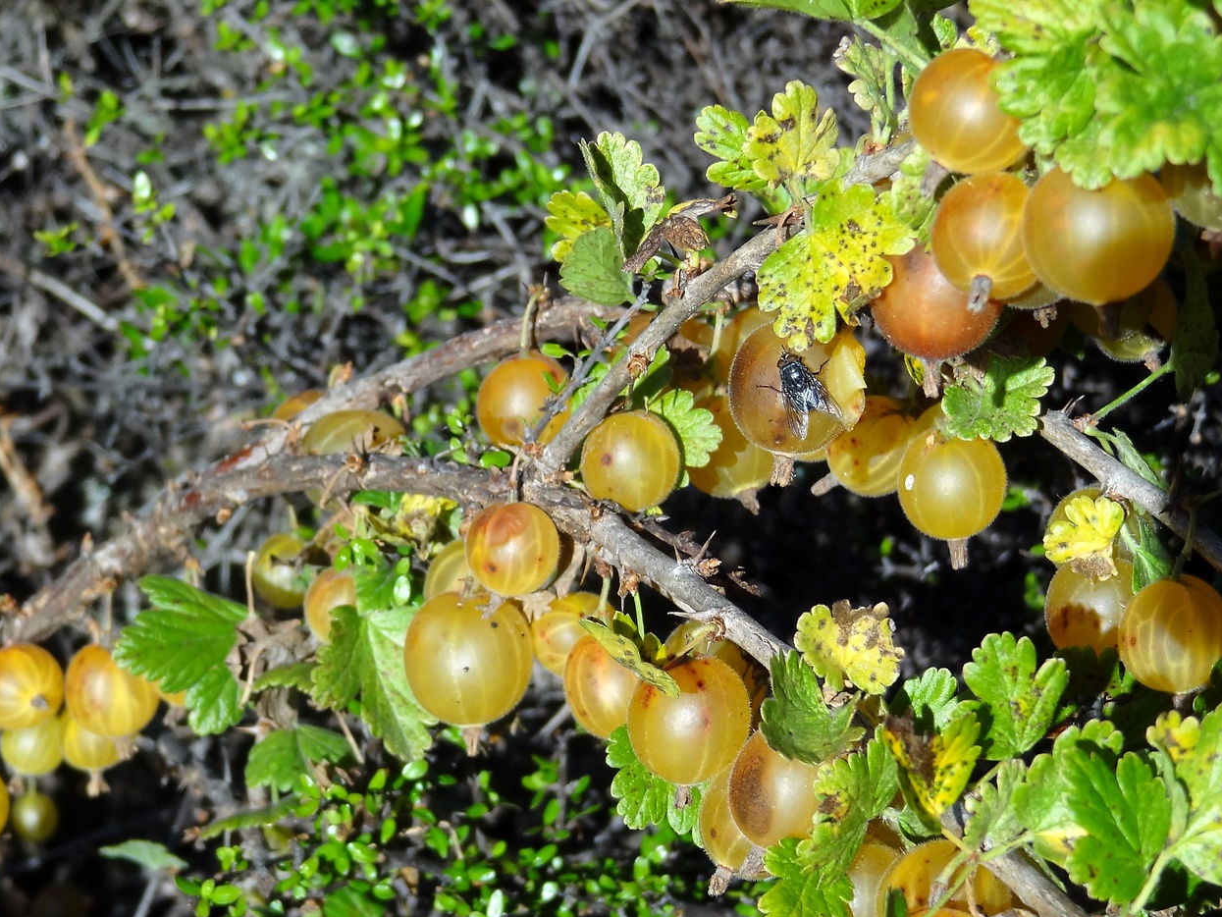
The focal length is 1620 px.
**Is the camera closer to the ripe gooseberry at (1096,237) than to the fly at (803,394)? (yes/no)**
yes

**Compared with the green leaf at (831,262), is the point at (1121,30) farther from the camera? (yes/no)**
no

**distance camera the yellow spotted leaf at (851,645)**
18.8 centimeters

**Work out how far the point at (846,782) is from the camera's viewpoint.**
18.0 centimeters

**What depth would a depth sensor at the camera report for the point at (977,170)?**
17.6 centimeters

**If I drew a straight line from the fly at (803,394) to the ripe gooseberry at (1096,237), how long would it be?**
5.0 centimeters

**What's the spatial distance between the yellow spotted leaf at (851,645) and the green leaf at (831,262)?**
4.4 centimeters

